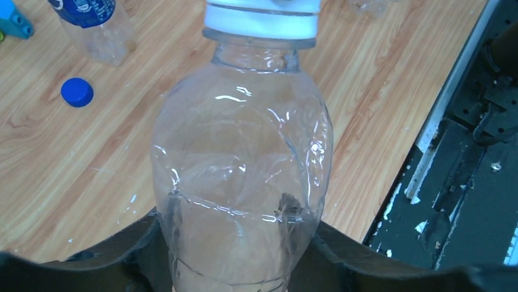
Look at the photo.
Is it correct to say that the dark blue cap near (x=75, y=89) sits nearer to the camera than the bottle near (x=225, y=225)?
no
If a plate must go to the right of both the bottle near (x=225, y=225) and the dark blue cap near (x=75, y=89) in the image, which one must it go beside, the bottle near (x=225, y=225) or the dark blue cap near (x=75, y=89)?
the bottle
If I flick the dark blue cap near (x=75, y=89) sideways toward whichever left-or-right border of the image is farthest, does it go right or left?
right
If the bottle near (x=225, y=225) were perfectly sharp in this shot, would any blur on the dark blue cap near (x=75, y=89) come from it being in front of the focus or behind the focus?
behind the focus
